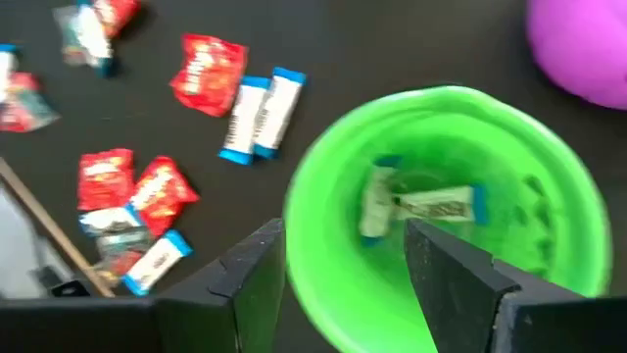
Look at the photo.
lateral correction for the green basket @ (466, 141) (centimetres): right: 9.2
